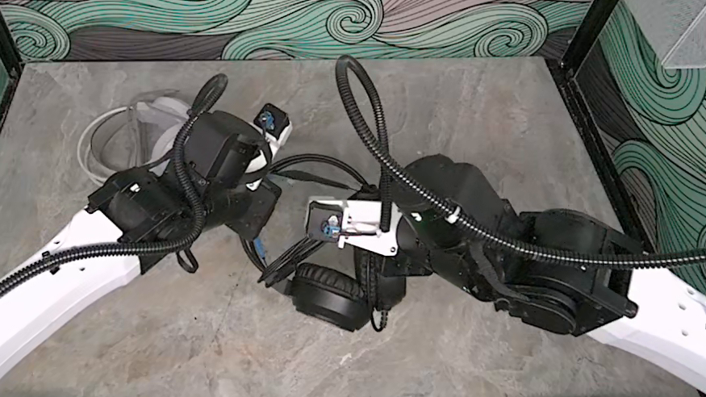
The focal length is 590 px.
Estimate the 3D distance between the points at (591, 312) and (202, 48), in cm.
96.2
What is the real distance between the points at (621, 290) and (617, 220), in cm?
69.5
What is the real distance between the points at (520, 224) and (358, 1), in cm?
78.6
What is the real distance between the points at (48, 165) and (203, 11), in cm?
42.1
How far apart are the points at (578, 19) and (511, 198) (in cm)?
43.9
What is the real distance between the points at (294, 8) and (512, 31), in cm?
47.2
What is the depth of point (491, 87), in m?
1.218
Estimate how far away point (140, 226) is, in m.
0.494
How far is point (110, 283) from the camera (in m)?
0.496
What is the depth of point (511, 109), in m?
1.182
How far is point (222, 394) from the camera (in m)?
0.821
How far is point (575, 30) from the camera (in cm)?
123.0
